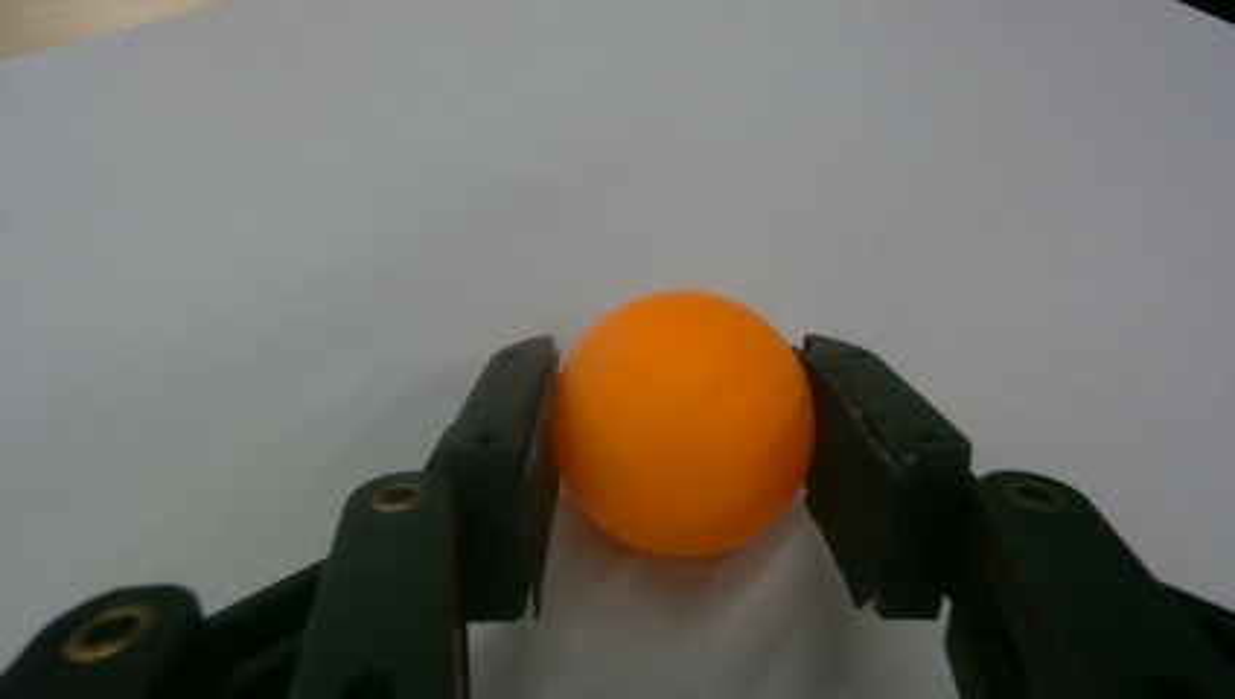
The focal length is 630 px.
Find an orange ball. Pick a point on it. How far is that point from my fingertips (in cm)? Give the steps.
Where the fingertips would meet: pixel (671, 391), depth ≈ 11.4 cm
Orange ball: pixel (683, 409), depth ≈ 7.0 cm
Forward = object depth - fingertip depth = 7.0 - 11.4 = -4.4 cm
Right of the fingertips ≈ -0.2 cm
Down from the fingertips ≈ -0.1 cm
Total distance = √(forward² + right² + down²) = √((-4.4)² + (-0.2)² + (-0.1)²) = 4.4 cm
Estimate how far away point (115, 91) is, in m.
0.15
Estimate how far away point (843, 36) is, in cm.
20.4
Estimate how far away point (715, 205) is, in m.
0.15
